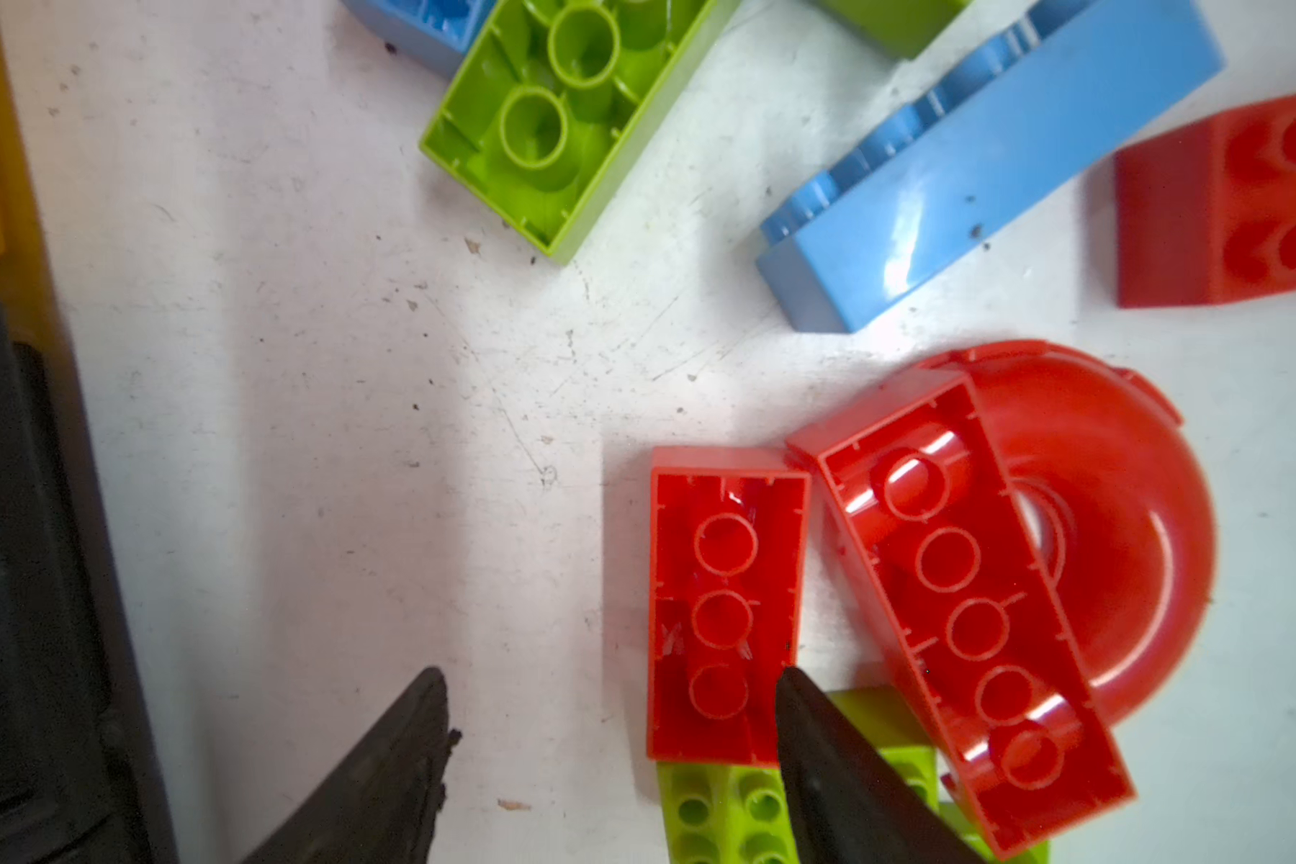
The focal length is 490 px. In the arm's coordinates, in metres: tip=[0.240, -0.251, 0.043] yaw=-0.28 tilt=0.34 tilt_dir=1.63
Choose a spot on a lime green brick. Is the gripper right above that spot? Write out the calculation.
Lime green brick: pixel (720, 802)
Going straight down, the gripper lands at: (623, 607)
Gap right in the image ≈ 0.024 m
Gap up in the image ≈ -0.037 m
Image right, in the arm's axes = (cos(yaw), sin(yaw)) = (cos(-0.28), sin(-0.28)) = (0.961, -0.276)
Image up, in the arm's axes = (-sin(yaw), cos(yaw)) = (0.276, 0.961)
Move = gap right · image right + gap up · image up = 0.024 · (0.961, -0.276) + (-0.037) · (0.276, 0.961) = (0.013, -0.042) m
New position = tip + move = (0.240, -0.251) + (0.013, -0.042) = (0.253, -0.293) m
Distance to move = √(0.013² + (-0.042)²) = 0.044 m
Lined up (within 0.02 m)? 0.044 ≥ 0.02, so no
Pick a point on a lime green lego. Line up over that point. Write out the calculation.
Lime green lego: pixel (572, 79)
Going straight down, the gripper lands at: (623, 607)
Gap right in the image ≈ -0.007 m
Gap up in the image ≈ 0.109 m
Image right, in the arm's axes = (cos(yaw), sin(yaw)) = (cos(-0.28), sin(-0.28)) = (0.961, -0.276)
Image up, in the arm's axes = (-sin(yaw), cos(yaw)) = (0.276, 0.961)
Move = gap right · image right + gap up · image up = -0.007 · (0.961, -0.276) + 0.109 · (0.276, 0.961) = (0.023, 0.107) m
New position = tip + move = (0.240, -0.251) + (0.023, 0.107) = (0.263, -0.144) m
Distance to move = √(0.023² + 0.107²) = 0.109 m
Lined up to begin with (within 0.02 m)? 0.109 ≥ 0.02, so no
